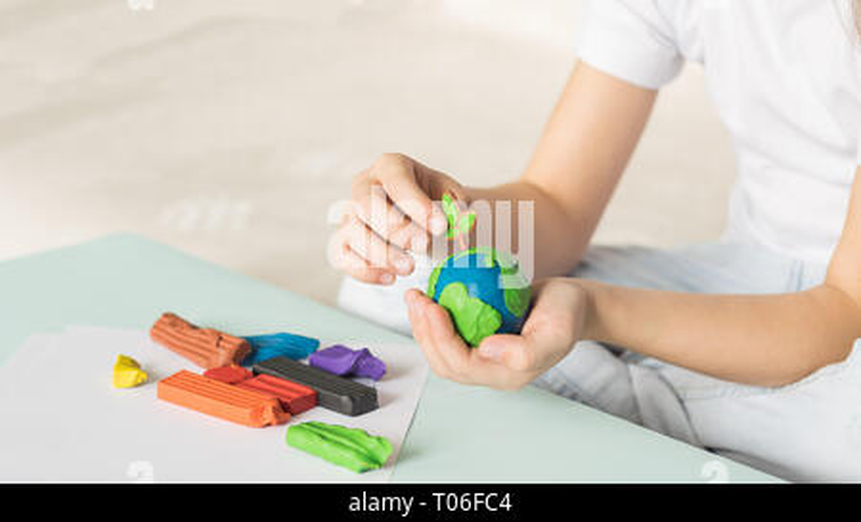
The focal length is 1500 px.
(1) Tell me the distance from the viewpoint to the purple clay piece located at (349,362). Use mm. Leave out the unit.
Solution: 839
(2) Tell me the distance from the viewpoint to the orange clay stick located at (220,400). Use mm. Leave out the unit.
Solution: 790
(3) Tell me the distance from the viewpoint to the blue and green clay globe. Use mm. Leave out the unit.
Solution: 762
(4) Tell me the distance from the viewpoint to the green clay stick located at (341,446). Use mm. Leave out the unit.
Solution: 753
